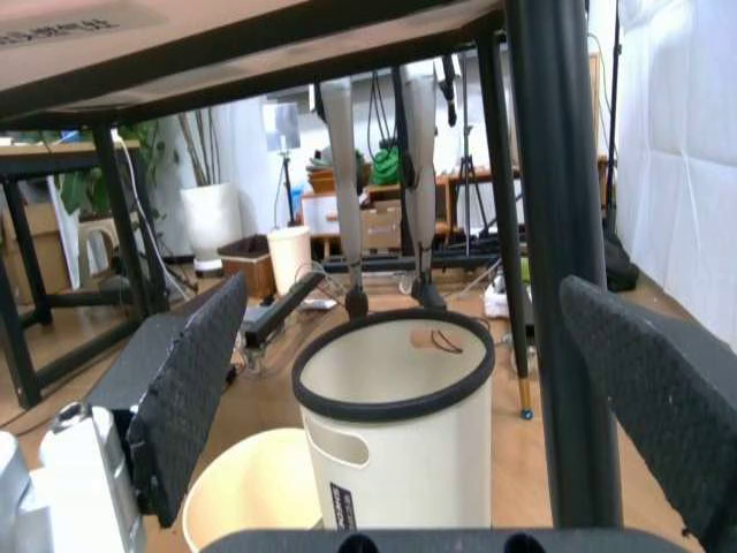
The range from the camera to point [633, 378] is 0.3 ft.
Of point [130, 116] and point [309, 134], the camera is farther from point [309, 134].
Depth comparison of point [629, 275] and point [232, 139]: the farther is point [232, 139].
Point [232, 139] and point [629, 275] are 8.7 ft apart.
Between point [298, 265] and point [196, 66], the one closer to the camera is point [196, 66].
